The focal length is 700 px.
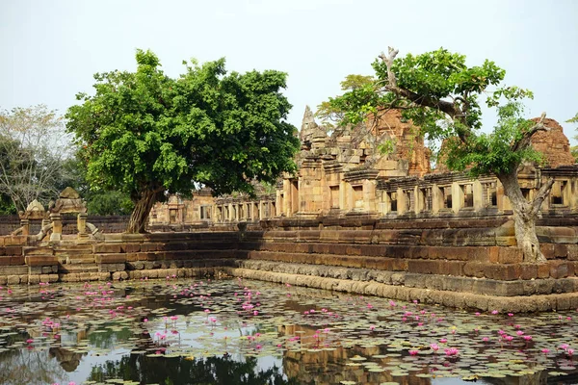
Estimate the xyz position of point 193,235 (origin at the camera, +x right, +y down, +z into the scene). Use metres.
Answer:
(-2.99, 1.34, 21.94)

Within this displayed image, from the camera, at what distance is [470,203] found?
17.5m

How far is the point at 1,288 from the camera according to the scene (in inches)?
664

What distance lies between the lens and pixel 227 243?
2189cm

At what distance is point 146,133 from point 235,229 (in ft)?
45.8

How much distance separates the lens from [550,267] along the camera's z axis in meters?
10.8

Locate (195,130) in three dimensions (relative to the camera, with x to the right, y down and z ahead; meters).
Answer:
(-2.56, -1.69, 19.14)

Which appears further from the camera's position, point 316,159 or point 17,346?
point 316,159

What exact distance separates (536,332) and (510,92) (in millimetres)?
4499

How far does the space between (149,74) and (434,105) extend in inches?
455

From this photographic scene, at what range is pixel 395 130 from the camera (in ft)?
130

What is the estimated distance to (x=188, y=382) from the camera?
22.3 ft

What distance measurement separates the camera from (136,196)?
2334 centimetres

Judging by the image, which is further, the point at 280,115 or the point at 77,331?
the point at 280,115

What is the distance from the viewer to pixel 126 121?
19.3 metres

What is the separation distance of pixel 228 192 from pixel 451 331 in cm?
1349

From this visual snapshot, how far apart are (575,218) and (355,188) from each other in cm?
1011

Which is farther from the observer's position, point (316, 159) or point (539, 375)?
point (316, 159)

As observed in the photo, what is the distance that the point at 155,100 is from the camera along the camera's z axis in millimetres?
20469

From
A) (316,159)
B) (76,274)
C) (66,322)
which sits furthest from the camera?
(316,159)

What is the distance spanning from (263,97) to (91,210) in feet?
119

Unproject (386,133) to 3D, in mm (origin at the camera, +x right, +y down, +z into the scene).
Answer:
(4078, -2471, 29297)

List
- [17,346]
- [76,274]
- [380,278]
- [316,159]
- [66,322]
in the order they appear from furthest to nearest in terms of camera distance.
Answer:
[316,159] > [76,274] > [380,278] > [66,322] > [17,346]
